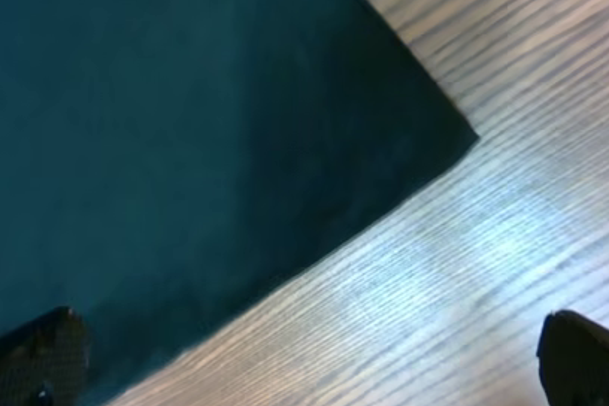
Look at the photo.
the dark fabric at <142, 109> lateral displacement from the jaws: 8.1 centimetres left
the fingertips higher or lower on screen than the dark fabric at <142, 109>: lower
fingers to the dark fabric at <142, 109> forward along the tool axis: 14.4 centimetres
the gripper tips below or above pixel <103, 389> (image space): above
